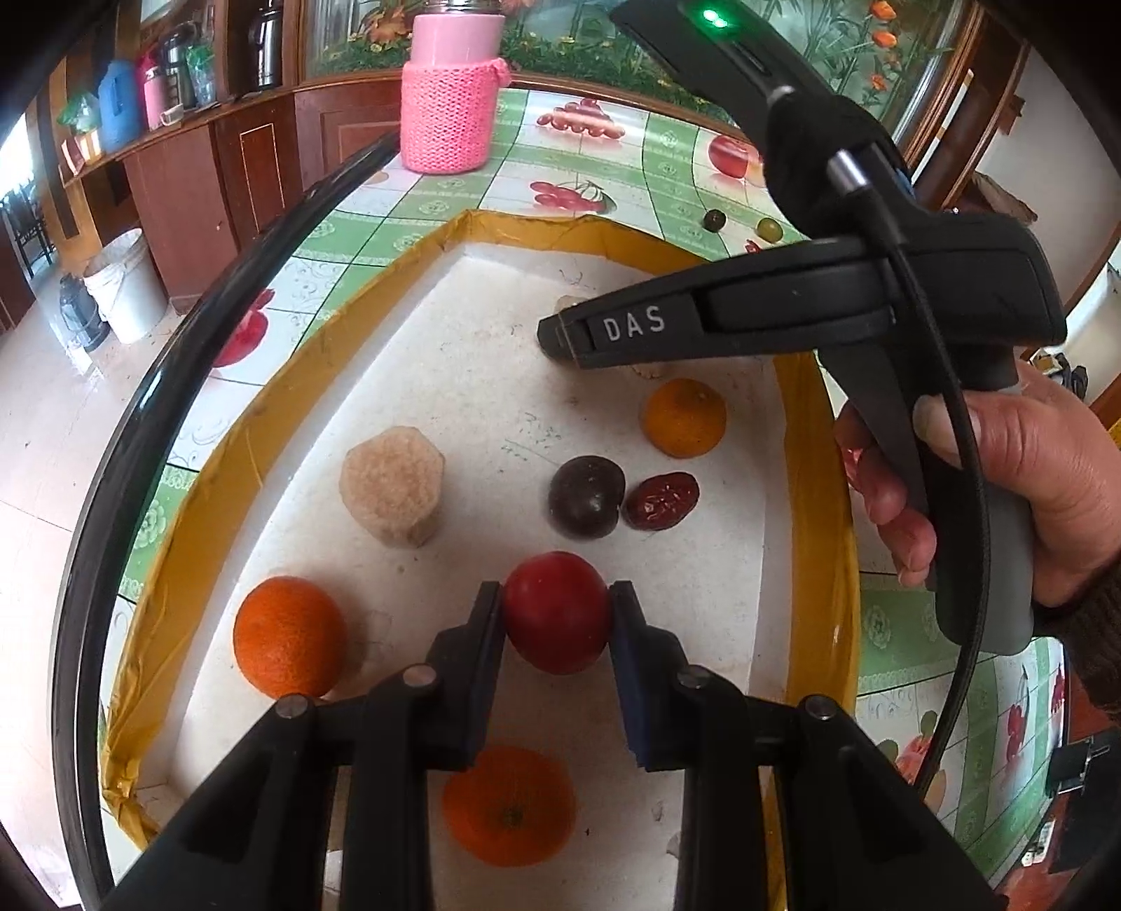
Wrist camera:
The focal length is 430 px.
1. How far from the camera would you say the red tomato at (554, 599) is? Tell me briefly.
Approximately 0.102 m.
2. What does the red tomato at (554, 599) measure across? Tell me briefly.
0.027 m
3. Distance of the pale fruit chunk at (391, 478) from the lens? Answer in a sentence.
That's 0.112 m.
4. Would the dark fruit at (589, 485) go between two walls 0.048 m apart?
Yes.
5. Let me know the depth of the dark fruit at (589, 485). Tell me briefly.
0.137 m.
